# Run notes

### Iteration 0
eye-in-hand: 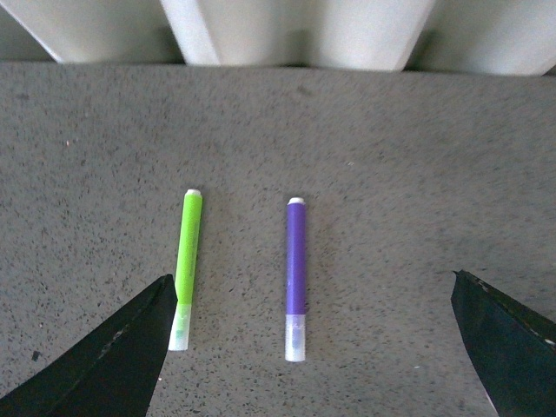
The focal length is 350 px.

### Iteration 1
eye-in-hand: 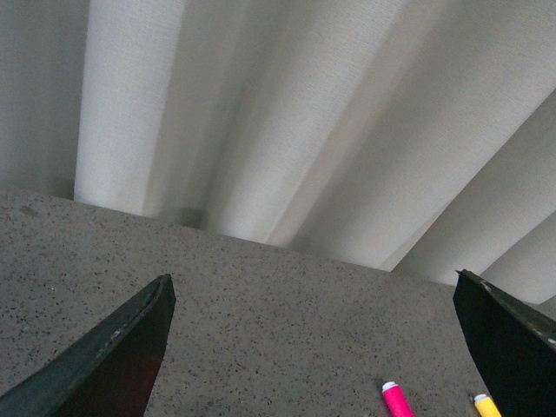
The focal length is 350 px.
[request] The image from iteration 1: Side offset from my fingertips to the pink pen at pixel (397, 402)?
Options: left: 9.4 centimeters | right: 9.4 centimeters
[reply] right: 9.4 centimeters
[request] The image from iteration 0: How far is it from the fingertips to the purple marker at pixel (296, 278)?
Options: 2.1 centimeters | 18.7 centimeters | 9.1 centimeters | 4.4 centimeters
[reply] 18.7 centimeters
